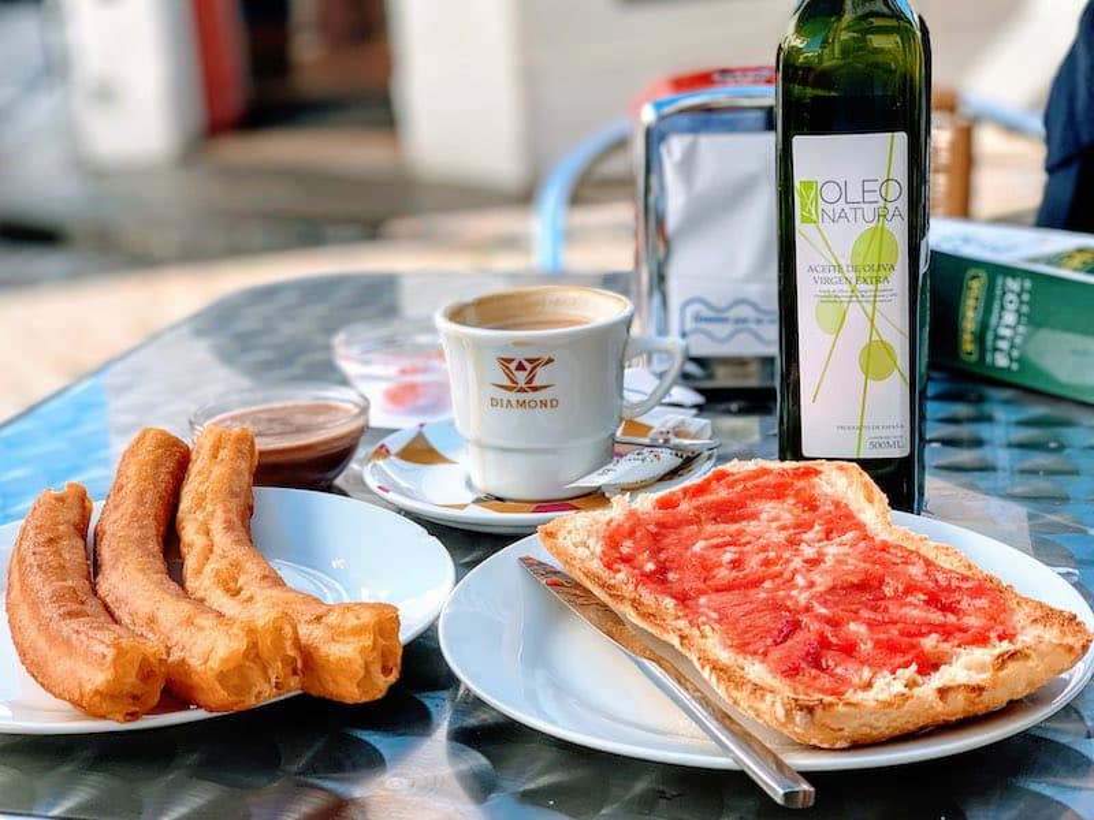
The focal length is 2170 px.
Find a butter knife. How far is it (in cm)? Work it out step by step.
Location: (678, 686)
Opposite edges: (523, 555), (810, 804)
Apparent size = sqrt((810 - 523)**2 + (804 - 555)**2) = 380 px
Actual size ~ 13.1 cm
Depth = focal length * actual size / apparent size = 2170 * 13.1 / 380 = 74.8 cm
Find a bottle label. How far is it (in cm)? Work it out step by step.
Location: (852, 295)
Opposite edges: (849, 134), (855, 457)
Apparent size = sqrt((855 - 849)**2 + (457 - 134)**2) = 323 px
Actual size ~ 13.2 cm
Depth = focal length * actual size / apparent size = 2170 * 13.2 / 323 = 88.7 cm
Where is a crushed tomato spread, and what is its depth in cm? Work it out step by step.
Location: (803, 580)
Opposite edges: (614, 522), (1012, 637)
Apparent size = sqrt((1012 - 614)**2 + (637 - 522)**2) = 414 px
Actual size ~ 14.9 cm
Depth = focal length * actual size / apparent size = 2170 * 14.9 / 414 = 78.1 cm
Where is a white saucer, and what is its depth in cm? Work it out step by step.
Location: (451, 494)
Opposite edges: (364, 474), (706, 472)
Apparent size = sqrt((706 - 364)**2 + (474 - 472)**2) = 342 px
Actual size ~ 15.1 cm
Depth = focal length * actual size / apparent size = 2170 * 15.1 / 342 = 95.8 cm
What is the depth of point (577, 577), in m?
0.813
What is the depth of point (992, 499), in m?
0.954
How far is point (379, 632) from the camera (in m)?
0.744
